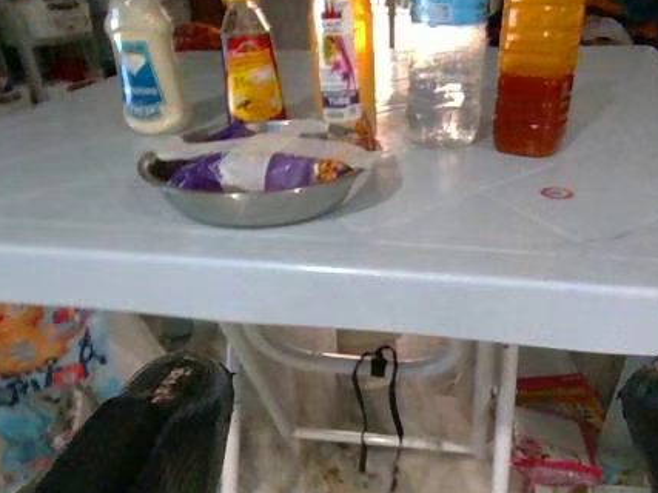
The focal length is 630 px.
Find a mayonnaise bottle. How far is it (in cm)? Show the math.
Pixel: (139, 25)
Edge pixels: (116, 60), (174, 48)
Size in the image = √((174 - 116)² + (60 - 48)²) = 59 px
True size ≈ 5.3 cm
Distance = focal length · true size / size in the image = 630 · 5.3 / 59 = 56.6 cm
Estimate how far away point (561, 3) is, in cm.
44.2
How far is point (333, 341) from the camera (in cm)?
84.0
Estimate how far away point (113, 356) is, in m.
1.167
